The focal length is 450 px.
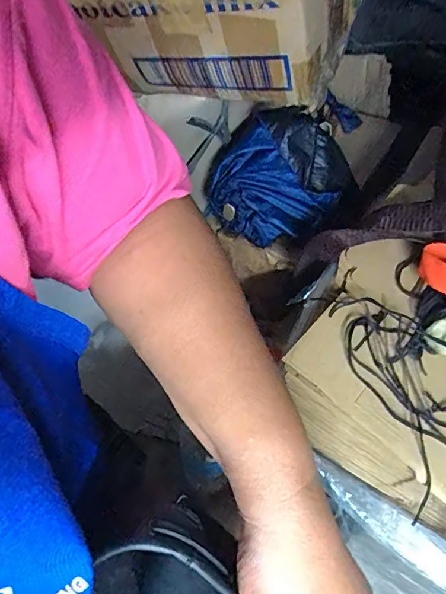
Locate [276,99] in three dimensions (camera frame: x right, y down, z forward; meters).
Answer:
(0.051, -0.191, 0.433)

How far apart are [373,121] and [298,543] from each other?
608mm

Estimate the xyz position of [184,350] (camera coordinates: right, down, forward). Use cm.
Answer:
(-2.2, 3.0, 25.0)

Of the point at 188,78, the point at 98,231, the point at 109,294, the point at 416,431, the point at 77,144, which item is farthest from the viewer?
the point at 188,78

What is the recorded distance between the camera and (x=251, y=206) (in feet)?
1.592

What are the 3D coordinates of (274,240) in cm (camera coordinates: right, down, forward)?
(5.8, -6.3, 50.1)

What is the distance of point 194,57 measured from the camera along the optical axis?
0.417 metres

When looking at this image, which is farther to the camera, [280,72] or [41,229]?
[280,72]

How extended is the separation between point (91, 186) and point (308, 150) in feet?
1.020

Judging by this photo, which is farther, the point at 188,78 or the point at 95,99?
the point at 188,78

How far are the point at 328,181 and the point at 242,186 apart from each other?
0.095 metres

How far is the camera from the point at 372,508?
1.067 feet

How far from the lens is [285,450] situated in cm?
22.6

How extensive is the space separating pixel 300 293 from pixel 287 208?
131 mm

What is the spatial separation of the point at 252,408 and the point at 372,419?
5.08 inches

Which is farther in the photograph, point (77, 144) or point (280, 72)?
point (280, 72)

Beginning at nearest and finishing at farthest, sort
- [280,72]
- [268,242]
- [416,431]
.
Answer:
[416,431] < [280,72] < [268,242]

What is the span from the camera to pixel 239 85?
1.410ft

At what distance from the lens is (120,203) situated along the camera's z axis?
0.831 ft

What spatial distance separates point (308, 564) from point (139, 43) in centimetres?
43.6

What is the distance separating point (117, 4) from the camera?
0.394 m

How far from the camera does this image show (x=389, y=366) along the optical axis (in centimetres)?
34.1

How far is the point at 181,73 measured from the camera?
0.443 meters
